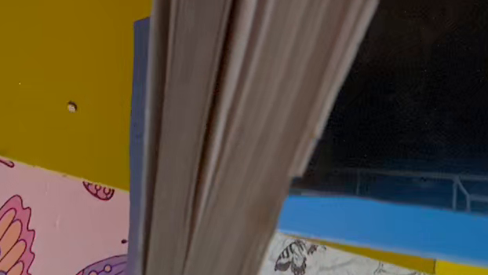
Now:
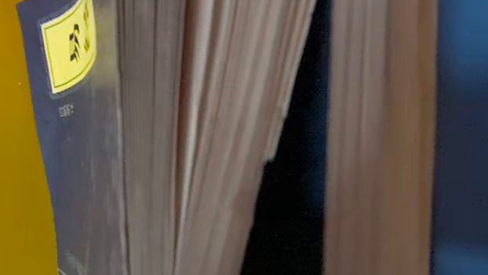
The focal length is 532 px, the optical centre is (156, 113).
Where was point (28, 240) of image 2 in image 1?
hidden
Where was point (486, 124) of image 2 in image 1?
out of view
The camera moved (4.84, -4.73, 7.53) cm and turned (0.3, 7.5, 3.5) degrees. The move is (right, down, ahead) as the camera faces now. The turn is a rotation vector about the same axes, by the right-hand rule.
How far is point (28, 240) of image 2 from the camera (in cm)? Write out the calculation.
In image 1: hidden, so can't triangulate
Depth ≈ 25.1 cm
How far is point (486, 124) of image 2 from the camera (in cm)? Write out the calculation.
In image 1: out of view, so can't triangulate
Depth ≈ 9.5 cm
